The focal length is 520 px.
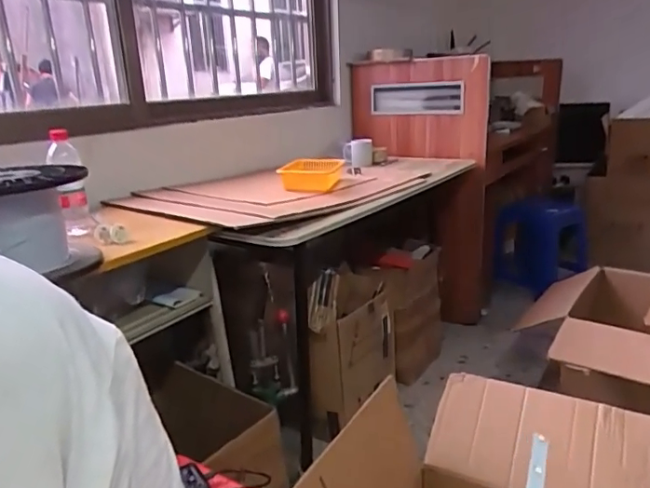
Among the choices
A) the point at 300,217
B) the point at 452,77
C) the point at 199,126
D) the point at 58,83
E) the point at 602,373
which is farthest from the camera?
the point at 199,126

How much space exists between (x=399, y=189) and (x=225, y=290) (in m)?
0.612

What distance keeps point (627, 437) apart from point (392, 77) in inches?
68.23

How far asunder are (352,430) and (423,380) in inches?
45.08

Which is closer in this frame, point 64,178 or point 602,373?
point 64,178

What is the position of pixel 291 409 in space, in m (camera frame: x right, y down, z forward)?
(-0.102, 0.512, 1.604)

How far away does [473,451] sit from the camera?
108.3 cm

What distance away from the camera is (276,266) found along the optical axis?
4.880ft

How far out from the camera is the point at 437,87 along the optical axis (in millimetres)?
2159

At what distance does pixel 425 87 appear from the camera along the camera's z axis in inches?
86.68

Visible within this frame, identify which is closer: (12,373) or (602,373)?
(12,373)

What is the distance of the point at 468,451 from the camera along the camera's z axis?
3.571 feet

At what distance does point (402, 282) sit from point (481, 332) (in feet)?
2.186

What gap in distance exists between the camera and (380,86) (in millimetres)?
2364

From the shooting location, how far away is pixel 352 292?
1723 millimetres

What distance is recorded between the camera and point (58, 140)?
44.42 inches

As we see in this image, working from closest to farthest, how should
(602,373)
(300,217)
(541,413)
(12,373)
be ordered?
1. (12,373)
2. (541,413)
3. (300,217)
4. (602,373)

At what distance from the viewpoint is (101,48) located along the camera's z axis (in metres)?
1.596

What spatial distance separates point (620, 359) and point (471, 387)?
0.617 meters

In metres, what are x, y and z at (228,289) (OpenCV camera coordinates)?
(-0.295, 0.138, 1.586)

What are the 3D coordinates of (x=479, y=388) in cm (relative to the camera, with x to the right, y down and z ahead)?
(32.9, 30.9, 110.6)

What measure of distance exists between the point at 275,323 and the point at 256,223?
1.246 ft
